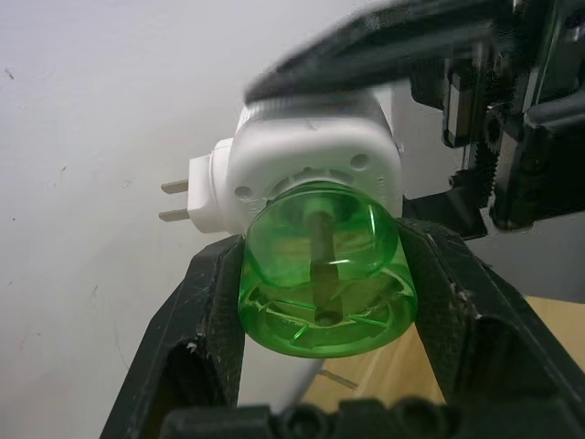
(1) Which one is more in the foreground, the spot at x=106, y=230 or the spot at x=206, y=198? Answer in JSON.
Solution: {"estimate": "spot at x=206, y=198"}
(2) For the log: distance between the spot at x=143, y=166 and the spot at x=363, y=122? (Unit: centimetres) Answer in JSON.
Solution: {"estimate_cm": 25.9}
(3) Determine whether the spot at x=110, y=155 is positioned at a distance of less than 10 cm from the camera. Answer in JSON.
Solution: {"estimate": false}
